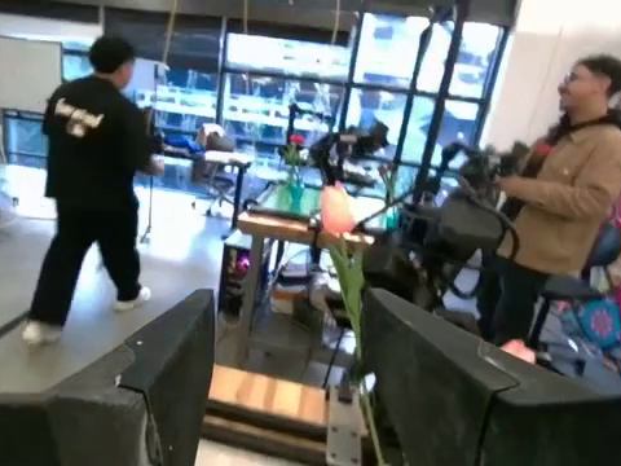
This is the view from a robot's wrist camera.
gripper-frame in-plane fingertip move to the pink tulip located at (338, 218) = right by 73 mm and down by 67 mm
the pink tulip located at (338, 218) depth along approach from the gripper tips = 295 mm
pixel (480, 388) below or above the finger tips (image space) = below
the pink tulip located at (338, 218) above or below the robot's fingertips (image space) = above
